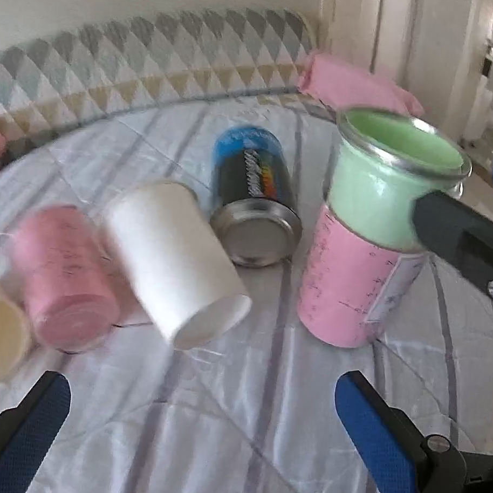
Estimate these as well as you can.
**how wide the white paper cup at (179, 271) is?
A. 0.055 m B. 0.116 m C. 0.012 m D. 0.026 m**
A.

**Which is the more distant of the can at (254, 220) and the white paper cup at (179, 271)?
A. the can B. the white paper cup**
A.

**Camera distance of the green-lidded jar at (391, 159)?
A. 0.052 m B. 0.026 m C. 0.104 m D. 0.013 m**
C.

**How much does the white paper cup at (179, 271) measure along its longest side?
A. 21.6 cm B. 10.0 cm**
B.

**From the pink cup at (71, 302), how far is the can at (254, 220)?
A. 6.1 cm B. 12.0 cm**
B.

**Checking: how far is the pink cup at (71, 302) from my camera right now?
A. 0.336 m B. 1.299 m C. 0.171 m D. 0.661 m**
C.

